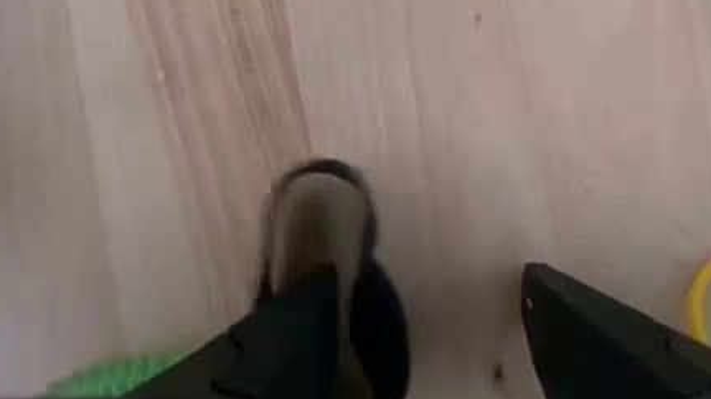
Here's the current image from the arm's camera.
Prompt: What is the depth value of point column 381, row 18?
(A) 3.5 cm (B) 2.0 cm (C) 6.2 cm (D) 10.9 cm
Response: D

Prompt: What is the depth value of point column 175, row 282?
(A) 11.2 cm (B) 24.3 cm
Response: A

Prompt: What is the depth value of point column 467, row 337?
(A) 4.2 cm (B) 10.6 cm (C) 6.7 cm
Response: B

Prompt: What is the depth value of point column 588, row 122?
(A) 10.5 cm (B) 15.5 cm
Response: A

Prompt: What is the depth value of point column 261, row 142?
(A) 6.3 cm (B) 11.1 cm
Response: B

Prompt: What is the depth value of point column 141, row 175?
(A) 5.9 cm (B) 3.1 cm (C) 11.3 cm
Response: C

